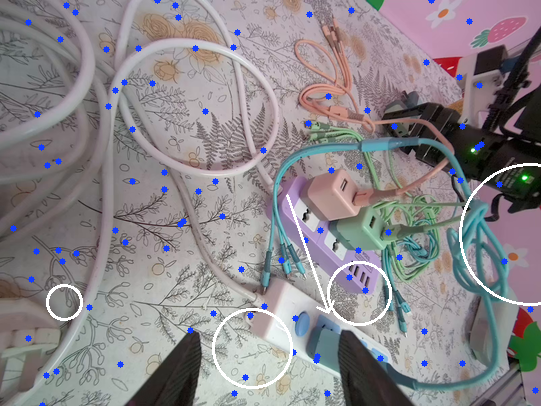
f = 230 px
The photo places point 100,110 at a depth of 6 inches.
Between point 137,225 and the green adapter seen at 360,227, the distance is 8 inches.
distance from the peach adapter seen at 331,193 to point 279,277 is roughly 4 inches
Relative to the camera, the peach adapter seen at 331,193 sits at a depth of 8 inches.
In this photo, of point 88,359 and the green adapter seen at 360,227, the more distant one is the green adapter seen at 360,227.
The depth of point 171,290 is 7 inches.
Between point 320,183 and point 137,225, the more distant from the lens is point 320,183.
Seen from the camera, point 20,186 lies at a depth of 6 inches.
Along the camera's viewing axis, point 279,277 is 10 inches out.
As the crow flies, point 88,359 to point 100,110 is 6 inches.
